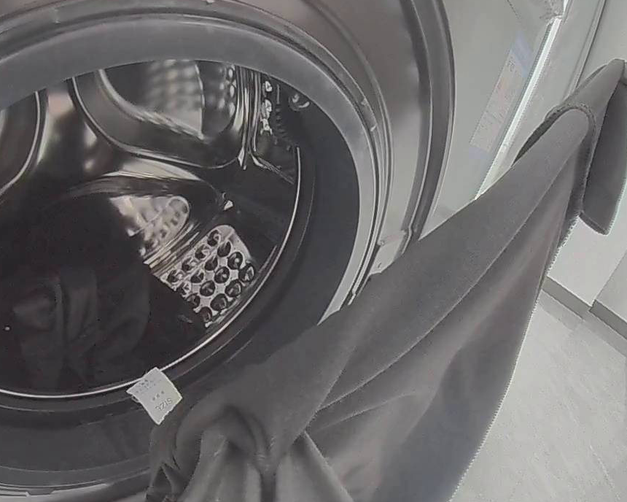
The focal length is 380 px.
Query: Tell me whether the spot at column 574, row 397 is closer to the camera than the spot at column 170, row 345.
Result: no
Query: What's the distance to the spot at column 219, row 333 from the camera position, in inches?
Result: 13.9 inches
Query: Quick one: depth of the spot at column 111, row 422, in inches?
Result: 10.5 inches
Query: Which of the spot at column 317, row 71 and the spot at column 412, row 90 is the camera farther from?
Result: the spot at column 412, row 90
Query: What's the distance to the spot at column 184, row 334 from the camera position, in inches?
Result: 13.6 inches
